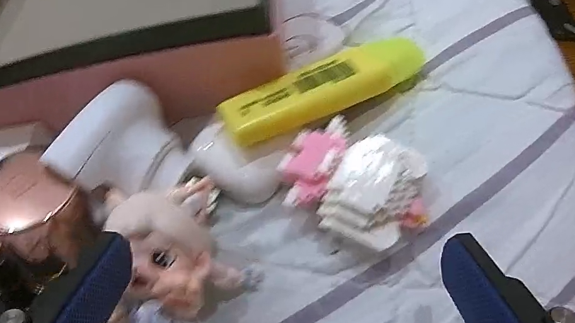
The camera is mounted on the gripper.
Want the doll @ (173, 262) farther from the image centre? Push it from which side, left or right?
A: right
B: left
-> A: right
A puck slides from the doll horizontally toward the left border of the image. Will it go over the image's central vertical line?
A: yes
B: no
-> B: no
